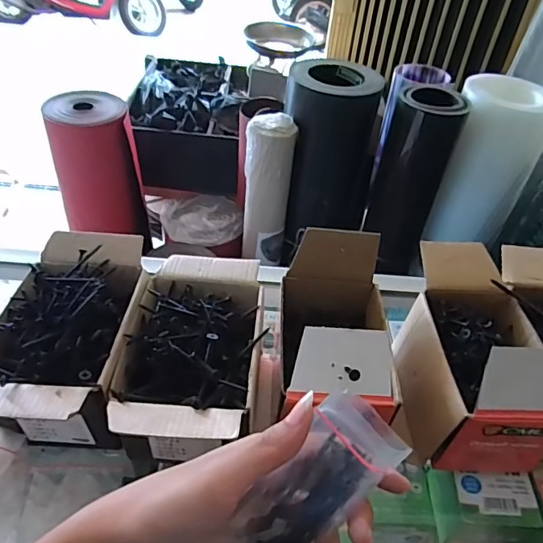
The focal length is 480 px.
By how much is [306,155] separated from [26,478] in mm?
1064

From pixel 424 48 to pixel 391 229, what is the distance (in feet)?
4.352

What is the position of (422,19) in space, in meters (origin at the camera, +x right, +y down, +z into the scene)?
(0.657, -1.094, 2.107)

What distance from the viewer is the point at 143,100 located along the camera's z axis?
5.647 ft

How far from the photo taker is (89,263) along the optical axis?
0.384 metres

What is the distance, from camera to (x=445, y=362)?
35.5 cm

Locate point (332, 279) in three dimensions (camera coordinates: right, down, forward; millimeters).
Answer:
(52, 7, 413)

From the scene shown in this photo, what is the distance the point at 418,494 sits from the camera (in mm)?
425

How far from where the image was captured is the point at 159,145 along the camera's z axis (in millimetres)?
1588

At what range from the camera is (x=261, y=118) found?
1194 mm

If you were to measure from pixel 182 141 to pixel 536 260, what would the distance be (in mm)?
1332

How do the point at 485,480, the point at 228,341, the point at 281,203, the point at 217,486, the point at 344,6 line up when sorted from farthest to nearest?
the point at 344,6
the point at 281,203
the point at 485,480
the point at 228,341
the point at 217,486

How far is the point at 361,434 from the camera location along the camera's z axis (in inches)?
9.34

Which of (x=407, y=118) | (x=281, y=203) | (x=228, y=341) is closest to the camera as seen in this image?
(x=228, y=341)

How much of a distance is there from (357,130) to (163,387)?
1059 millimetres

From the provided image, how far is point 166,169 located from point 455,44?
1469 mm

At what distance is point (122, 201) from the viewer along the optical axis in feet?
4.647

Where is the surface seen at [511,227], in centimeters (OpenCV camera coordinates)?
(84.0, -15.3, 169.4)

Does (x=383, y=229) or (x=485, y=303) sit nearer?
(x=485, y=303)

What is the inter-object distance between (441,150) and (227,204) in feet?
2.259

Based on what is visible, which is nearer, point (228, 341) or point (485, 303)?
point (228, 341)

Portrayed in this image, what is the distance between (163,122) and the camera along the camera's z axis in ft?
5.087

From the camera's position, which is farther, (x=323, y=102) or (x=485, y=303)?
(x=323, y=102)
